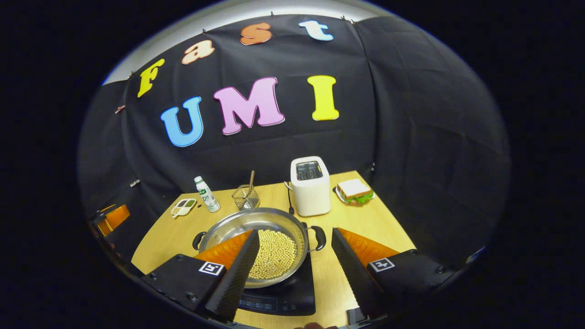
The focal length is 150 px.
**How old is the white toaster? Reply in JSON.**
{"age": null, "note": "can't tell from the photo"}

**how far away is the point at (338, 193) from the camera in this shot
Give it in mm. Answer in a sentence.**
The z-distance from the camera to the point at (338, 193) is 577 mm.

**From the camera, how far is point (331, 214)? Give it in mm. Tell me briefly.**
In camera coordinates, point (331, 214) has a depth of 494 mm.

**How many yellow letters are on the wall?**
Two yellow letters.

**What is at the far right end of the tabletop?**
It is a sandwich with green leafy filling.

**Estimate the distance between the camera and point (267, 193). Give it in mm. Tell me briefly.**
The camera sees point (267, 193) at a depth of 718 mm.

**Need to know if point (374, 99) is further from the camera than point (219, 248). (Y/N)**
Y

